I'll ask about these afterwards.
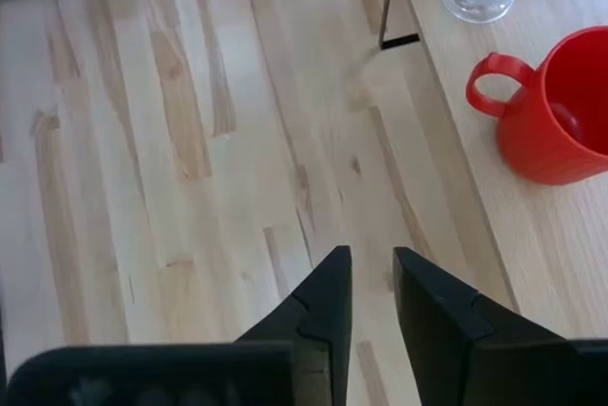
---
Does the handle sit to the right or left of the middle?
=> Right.
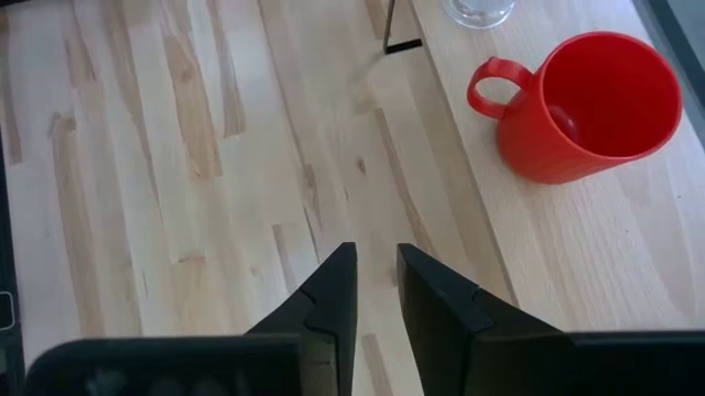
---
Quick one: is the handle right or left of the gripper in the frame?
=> Right.
